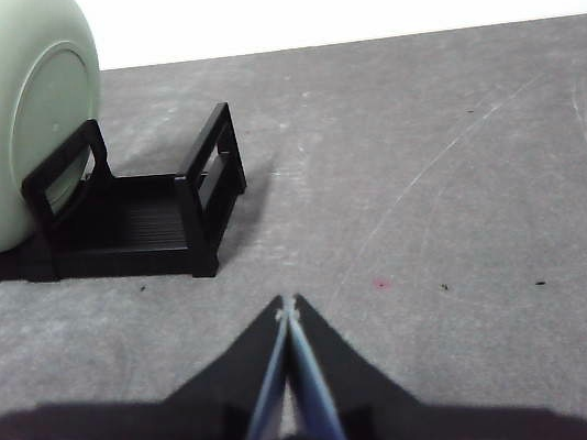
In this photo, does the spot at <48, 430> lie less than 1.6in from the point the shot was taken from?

No

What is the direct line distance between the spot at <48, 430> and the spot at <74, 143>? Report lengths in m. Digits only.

0.363

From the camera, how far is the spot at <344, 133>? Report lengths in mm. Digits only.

491

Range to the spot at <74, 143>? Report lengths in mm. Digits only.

378

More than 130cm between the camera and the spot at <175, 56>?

No

